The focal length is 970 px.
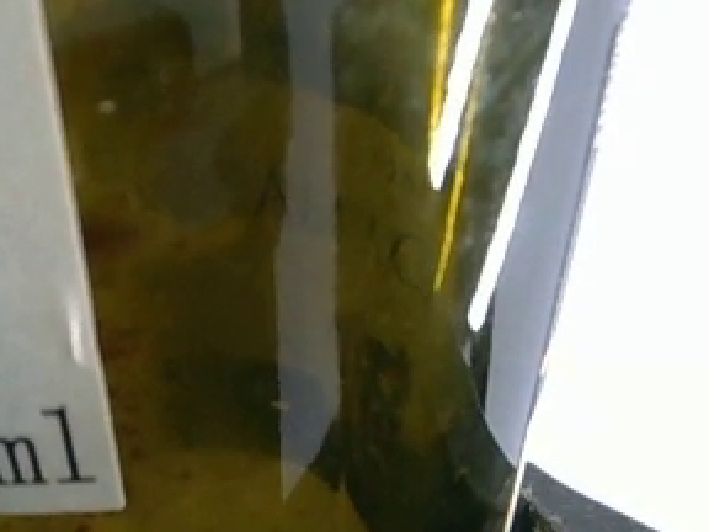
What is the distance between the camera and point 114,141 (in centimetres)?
4.6

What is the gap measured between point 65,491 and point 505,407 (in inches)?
1.28

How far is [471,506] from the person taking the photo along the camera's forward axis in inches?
3.04

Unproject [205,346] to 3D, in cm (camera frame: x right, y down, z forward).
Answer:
(-0.8, 0.5, 5.4)

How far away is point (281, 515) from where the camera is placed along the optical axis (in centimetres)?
6.4

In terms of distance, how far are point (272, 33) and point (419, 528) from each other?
0.042 meters

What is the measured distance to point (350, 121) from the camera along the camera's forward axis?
5.2 cm

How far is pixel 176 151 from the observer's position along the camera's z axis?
47 mm

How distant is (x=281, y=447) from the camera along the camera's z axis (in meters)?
0.061

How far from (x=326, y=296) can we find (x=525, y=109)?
0.052 ft

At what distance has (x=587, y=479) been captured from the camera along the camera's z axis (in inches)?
22.67

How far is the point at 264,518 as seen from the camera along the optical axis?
0.208ft

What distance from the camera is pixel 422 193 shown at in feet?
0.186

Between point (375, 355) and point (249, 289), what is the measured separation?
1.1cm

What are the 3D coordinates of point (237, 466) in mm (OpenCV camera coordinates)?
(-7, 13, 60)

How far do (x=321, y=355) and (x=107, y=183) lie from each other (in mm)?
18

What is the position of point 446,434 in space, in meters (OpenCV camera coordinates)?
(0.006, 0.012, 0.069)
